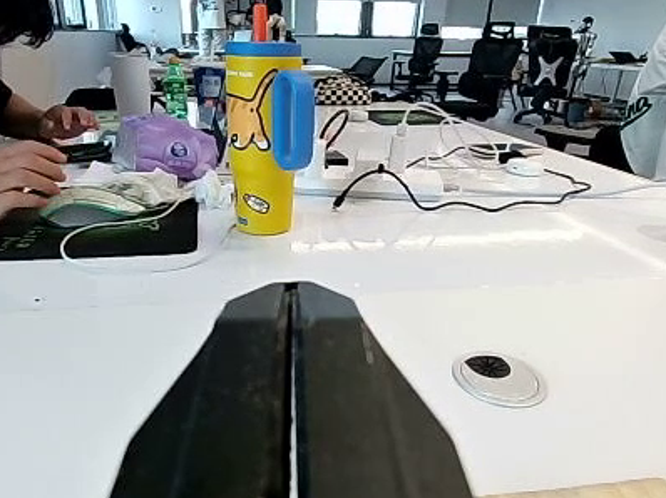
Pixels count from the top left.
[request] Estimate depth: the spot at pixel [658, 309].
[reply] 46.4 centimetres
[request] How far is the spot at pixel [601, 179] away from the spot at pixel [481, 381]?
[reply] 68.0 centimetres
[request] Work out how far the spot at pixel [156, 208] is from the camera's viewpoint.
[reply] 65.4 centimetres
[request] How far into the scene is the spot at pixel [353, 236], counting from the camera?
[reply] 60.5 centimetres
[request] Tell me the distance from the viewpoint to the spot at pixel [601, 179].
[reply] 89.5 centimetres
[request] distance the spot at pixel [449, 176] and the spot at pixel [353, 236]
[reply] 33.8 centimetres
